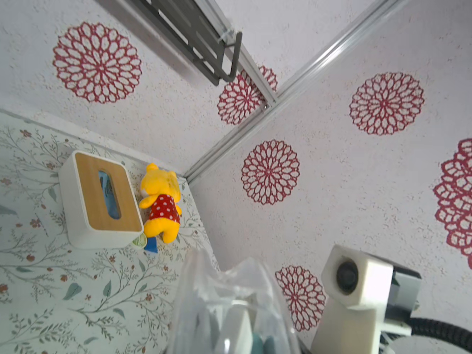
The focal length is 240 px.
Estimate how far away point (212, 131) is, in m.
0.816
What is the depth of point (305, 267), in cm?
72.1
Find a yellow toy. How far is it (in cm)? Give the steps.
Position in the image: (160, 189)
Endpoints: (158, 234), (163, 170)
Size in the image = √((163 - 158)² + (234 - 170)²) = 64 px
Physical size ≈ 16.6 cm
Depth = focal length · physical size / size in the image = 240 · 16.6 / 64 = 62.3 cm
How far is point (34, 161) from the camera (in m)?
0.457
